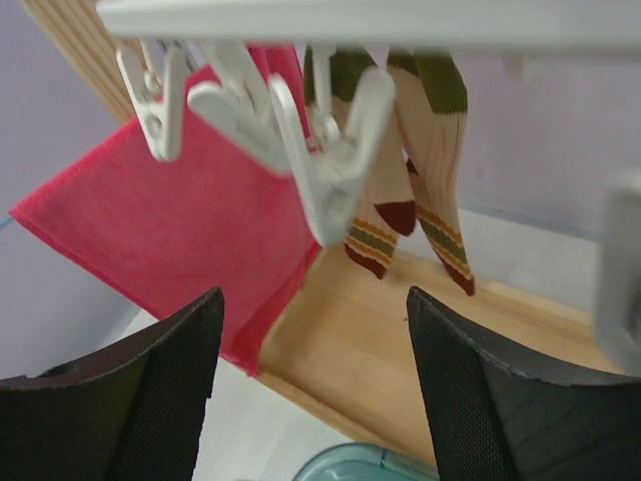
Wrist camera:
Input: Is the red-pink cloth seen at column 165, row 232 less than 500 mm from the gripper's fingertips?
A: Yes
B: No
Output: A: Yes
